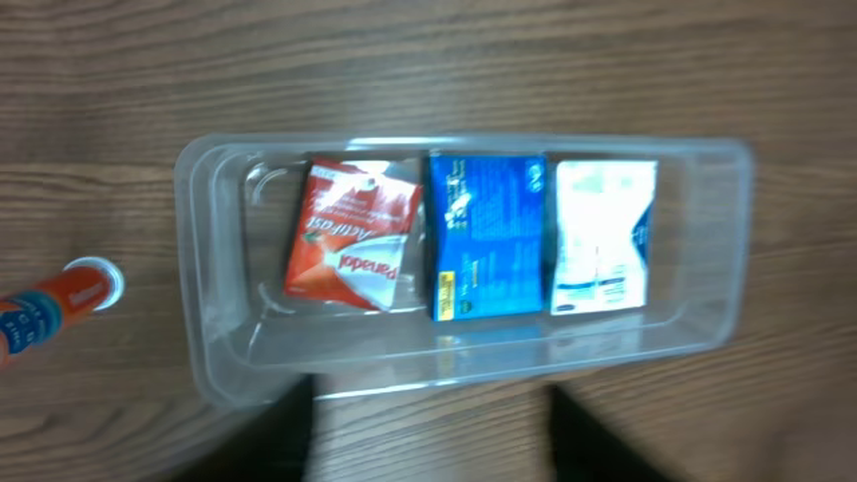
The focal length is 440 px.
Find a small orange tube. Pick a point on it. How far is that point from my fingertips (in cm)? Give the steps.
Where the fingertips would meet: pixel (426, 396), depth ≈ 9.5 cm
Small orange tube: pixel (39, 311), depth ≈ 20.3 cm
Ahead = object depth − fingertip depth = 20.3 − 9.5 = 10.8 cm
Right of the fingertips ≈ -18.4 cm
Down from the fingertips ≈ -0.1 cm
Distance = √(ahead² + right² + down²) = √(10.8² + (-18.4)² + (-0.1)²) = 21.3 cm
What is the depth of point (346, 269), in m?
0.28
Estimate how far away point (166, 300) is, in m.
0.29
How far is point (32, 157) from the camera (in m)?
0.26
